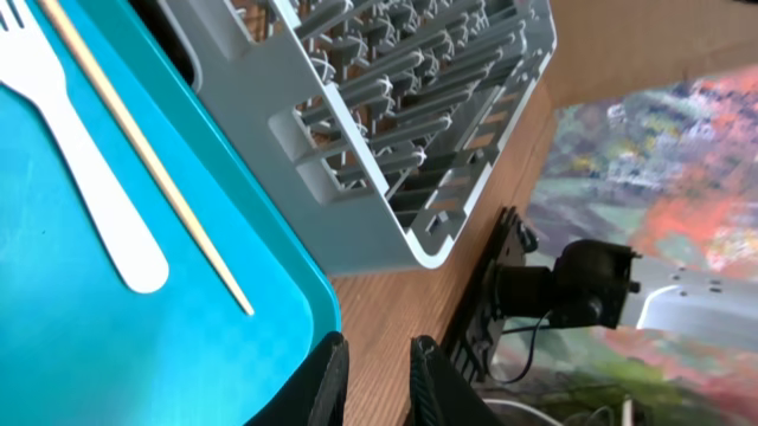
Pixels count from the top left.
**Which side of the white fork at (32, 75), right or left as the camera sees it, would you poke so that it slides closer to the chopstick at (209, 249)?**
left

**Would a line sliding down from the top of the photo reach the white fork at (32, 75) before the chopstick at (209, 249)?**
yes

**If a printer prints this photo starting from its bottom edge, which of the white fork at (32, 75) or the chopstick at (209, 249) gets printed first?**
the chopstick

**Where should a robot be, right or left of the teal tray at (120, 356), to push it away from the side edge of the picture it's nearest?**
left

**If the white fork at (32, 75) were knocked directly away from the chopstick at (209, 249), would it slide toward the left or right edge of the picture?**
left

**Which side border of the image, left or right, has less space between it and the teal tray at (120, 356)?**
left

